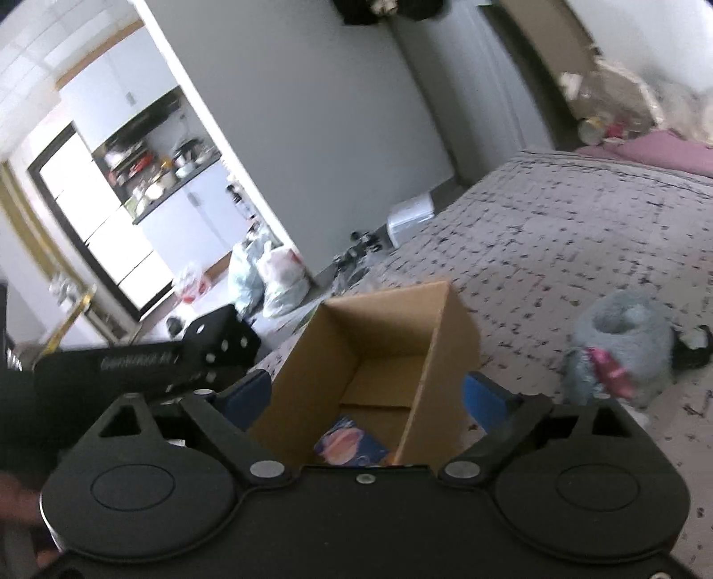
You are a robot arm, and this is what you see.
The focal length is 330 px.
Q1. Is the camera more than 15 in away from the pack at (350,441)? (Y/N)
A1. N

Q2. Is the camera more than 20 in away from the grey plush at (623,348)? (Y/N)
A2. N

Q3. Is the camera more than 30 in away from the box at (383,320)? (Y/N)
A3. N

Q4. Is the camera more than 30 in away from the spot at (262,120)? (Y/N)
A4. Y

Q5. Is the camera more than 200 in away from the spot at (208,154)? (Y/N)
A5. N

Q6. Is the camera more than 6 in away from the spot at (354,451)? (Y/N)
A6. Y

